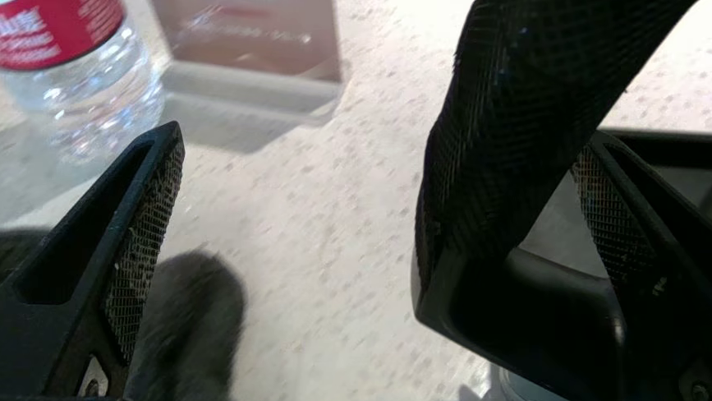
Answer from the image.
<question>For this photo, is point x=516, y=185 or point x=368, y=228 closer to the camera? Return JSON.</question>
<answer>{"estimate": "point x=516, y=185"}</answer>
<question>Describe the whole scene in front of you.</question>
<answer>I'm looking down at a pale speckled countertop, with the dark jaws of a gripper at the left and right edges. A black, mesh-textured object is by the right jaw, with a dark container-like shape behind it. At the upper left are a clear bottle with a red label and a clear stand or holder, and a dark, fuzzy, rounded shape is at the lower left.</answer>
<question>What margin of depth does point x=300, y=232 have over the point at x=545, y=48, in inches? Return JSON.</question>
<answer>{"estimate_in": 6.5}</answer>
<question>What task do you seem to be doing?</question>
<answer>I seem to be handling a black, mesh-textured object over a countertop, though the exact goal isn't clear.</answer>
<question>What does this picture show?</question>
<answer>It shows a close view of a gripper's dark jaws over a speckled light countertop, with a black textured object on the right and a clear bottle with a red label at the upper left.</answer>
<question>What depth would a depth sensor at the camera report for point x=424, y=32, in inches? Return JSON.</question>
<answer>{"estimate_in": 11.9}</answer>
